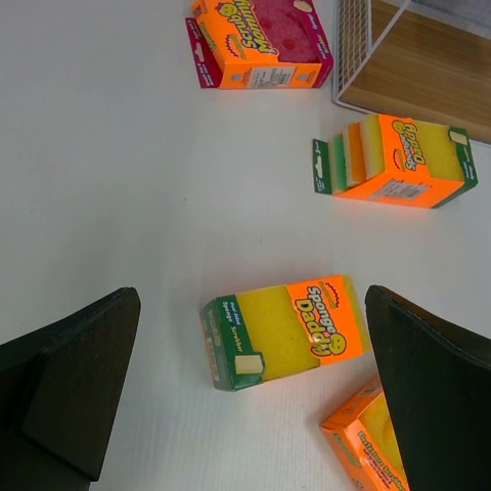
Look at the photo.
Should the hand be moved left or right to match up with the table pack at [283, 331]? right
